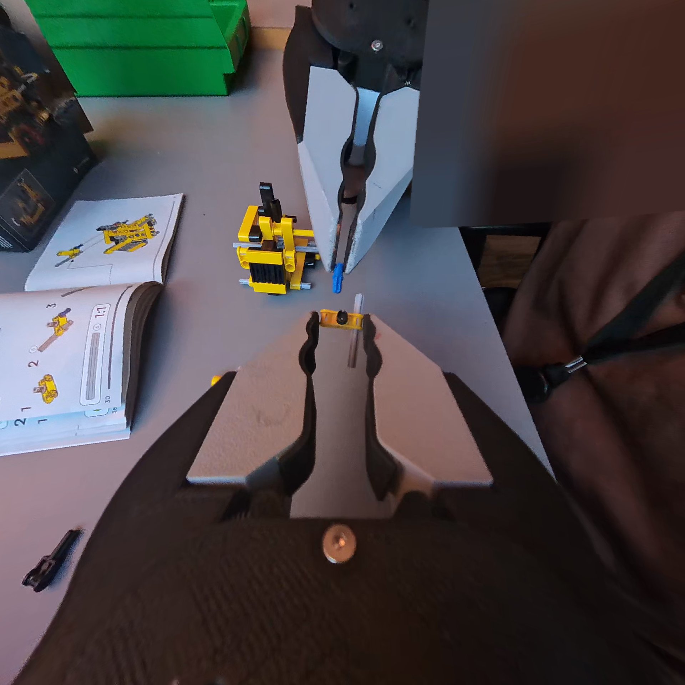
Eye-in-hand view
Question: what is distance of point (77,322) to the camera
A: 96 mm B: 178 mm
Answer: B

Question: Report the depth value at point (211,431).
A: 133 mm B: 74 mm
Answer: B

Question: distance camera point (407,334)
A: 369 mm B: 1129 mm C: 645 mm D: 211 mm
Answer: D

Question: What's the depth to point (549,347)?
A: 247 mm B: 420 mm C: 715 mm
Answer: A

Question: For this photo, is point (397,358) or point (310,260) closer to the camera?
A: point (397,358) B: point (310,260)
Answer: A

